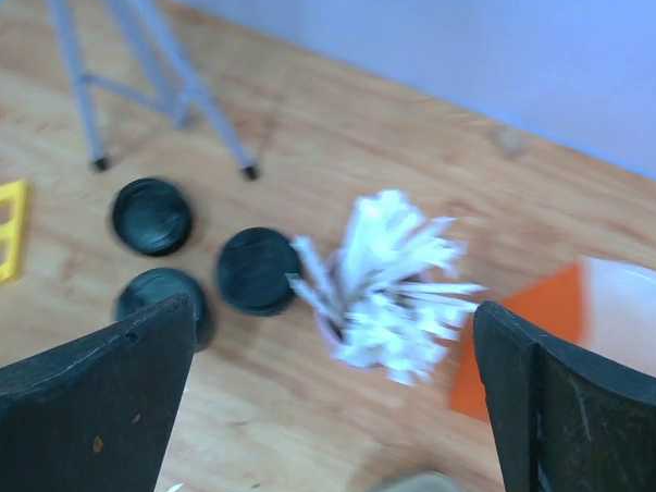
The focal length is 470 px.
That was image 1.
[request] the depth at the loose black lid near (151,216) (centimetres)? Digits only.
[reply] 57.2
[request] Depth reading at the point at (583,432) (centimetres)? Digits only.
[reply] 7.4
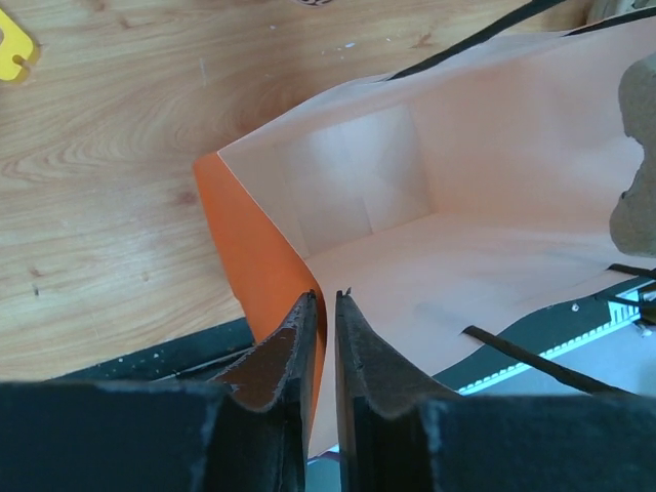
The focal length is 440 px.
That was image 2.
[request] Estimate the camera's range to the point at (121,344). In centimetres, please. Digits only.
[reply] 37.6
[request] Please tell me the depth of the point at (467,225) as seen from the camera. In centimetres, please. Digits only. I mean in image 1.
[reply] 60.3
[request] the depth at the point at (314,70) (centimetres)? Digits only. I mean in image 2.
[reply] 39.4
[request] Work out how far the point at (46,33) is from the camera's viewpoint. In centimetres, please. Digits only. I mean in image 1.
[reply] 69.9
